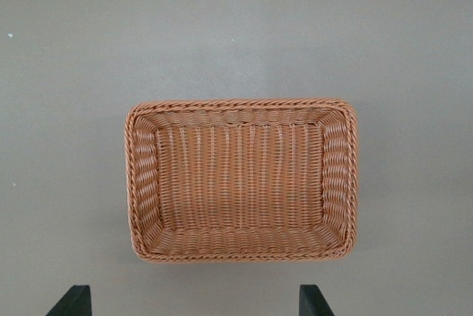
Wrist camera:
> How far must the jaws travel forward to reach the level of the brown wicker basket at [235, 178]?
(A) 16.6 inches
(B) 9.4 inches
A
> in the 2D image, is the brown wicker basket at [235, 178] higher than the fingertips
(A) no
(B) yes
B
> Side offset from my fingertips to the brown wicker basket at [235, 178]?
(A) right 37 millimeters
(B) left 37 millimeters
A
